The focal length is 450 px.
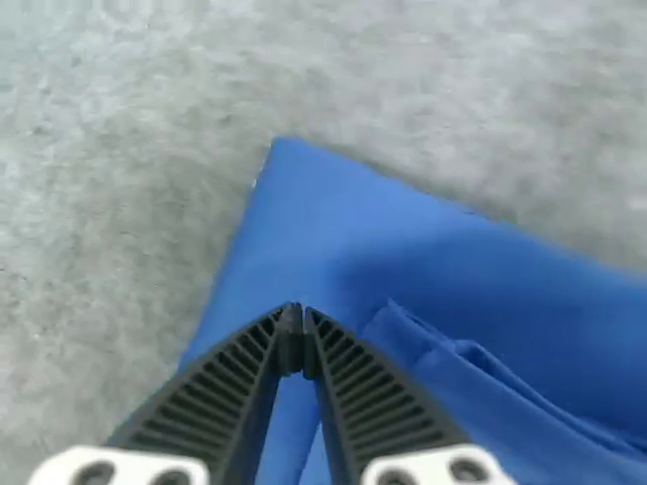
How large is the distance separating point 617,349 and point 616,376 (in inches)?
0.41

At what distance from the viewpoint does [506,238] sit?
175mm

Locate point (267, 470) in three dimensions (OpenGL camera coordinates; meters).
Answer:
(-0.025, -0.087, -0.176)

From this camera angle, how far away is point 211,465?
75 millimetres

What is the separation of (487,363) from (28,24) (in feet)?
0.772

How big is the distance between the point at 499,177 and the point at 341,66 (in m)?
0.080

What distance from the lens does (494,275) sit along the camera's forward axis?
0.175m

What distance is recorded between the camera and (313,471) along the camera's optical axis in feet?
0.576

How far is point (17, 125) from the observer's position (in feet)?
0.632

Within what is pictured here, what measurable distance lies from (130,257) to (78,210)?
3.0 cm

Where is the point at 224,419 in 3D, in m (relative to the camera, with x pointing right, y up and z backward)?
(-0.020, -0.033, -0.085)

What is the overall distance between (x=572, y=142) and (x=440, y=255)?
0.073 metres

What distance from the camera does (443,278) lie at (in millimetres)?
176

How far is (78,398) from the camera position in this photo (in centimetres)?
18.1

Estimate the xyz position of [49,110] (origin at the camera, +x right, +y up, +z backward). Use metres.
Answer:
(-0.120, 0.056, -0.193)

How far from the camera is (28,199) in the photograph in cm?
18.9

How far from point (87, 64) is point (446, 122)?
0.154 metres

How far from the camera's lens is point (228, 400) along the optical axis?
0.296ft
